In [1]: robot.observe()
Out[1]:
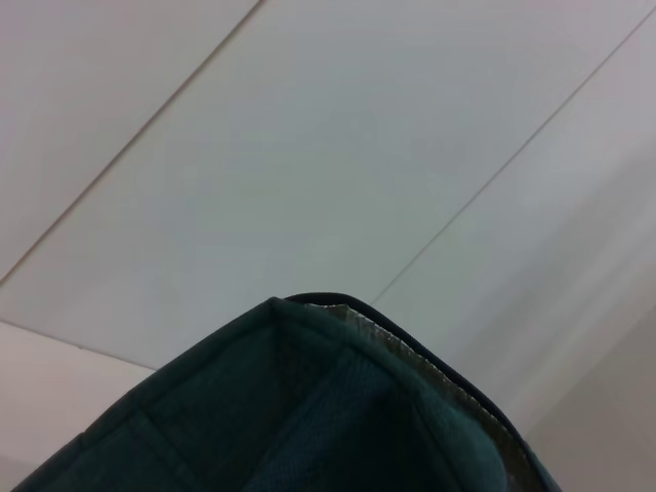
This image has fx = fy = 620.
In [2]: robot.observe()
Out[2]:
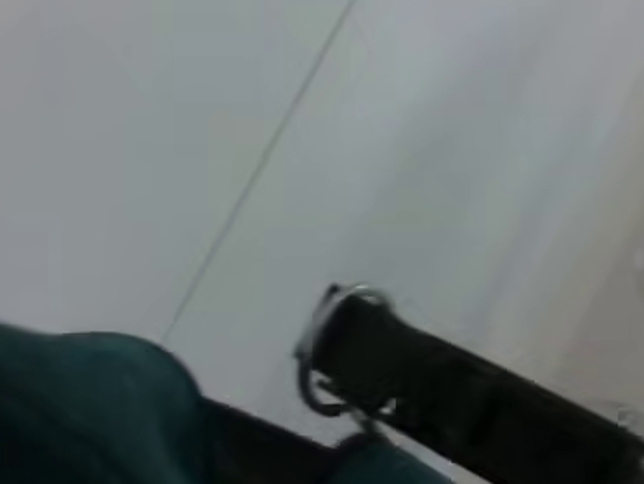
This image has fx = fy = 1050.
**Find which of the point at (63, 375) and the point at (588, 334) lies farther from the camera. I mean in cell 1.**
point at (588, 334)

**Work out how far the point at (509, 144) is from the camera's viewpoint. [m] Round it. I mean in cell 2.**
1.15

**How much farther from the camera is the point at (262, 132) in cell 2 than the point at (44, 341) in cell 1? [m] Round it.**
0.30

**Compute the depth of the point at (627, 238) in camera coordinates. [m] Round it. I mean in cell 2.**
1.75

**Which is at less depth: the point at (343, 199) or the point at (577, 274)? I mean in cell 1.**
point at (343, 199)

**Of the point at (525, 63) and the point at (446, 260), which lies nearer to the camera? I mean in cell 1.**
point at (525, 63)

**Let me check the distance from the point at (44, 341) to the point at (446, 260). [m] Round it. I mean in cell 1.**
0.46

